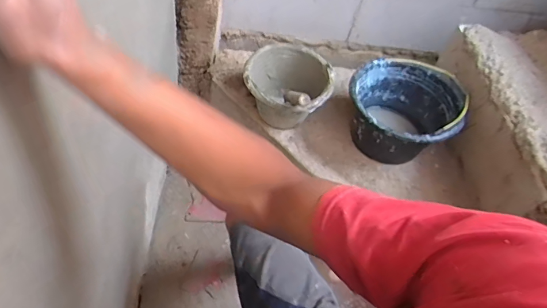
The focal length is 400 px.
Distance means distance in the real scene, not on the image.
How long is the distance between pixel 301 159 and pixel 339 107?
0.757ft

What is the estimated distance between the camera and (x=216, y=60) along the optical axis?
1.335m

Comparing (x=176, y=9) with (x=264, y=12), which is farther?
(x=264, y=12)

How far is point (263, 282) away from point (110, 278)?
0.317 meters

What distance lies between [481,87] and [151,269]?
1.021 metres

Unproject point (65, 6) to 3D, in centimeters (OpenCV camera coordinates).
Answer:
(-15.5, -11.0, 27.9)

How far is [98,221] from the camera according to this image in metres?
0.652

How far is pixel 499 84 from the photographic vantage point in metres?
1.058

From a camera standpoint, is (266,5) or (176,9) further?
(266,5)

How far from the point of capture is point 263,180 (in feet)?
1.341

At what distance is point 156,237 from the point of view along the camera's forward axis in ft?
3.910

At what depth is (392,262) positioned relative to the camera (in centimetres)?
32.4

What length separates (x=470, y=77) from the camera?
112.5 centimetres

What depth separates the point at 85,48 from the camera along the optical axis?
0.997 feet

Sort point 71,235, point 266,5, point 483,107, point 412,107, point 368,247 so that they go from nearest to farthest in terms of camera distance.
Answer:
point 368,247 → point 71,235 → point 483,107 → point 412,107 → point 266,5

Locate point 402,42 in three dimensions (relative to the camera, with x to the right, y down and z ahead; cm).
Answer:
(49.3, -43.1, 158.4)

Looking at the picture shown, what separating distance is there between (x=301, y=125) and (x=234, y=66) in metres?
0.316

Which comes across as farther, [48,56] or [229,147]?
[229,147]

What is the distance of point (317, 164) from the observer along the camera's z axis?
3.865 ft

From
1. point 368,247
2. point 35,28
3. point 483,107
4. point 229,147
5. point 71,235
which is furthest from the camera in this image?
point 483,107

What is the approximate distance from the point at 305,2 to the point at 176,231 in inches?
34.52

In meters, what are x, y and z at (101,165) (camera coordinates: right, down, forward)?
(-0.261, 0.017, 0.588)

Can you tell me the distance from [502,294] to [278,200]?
0.659 feet
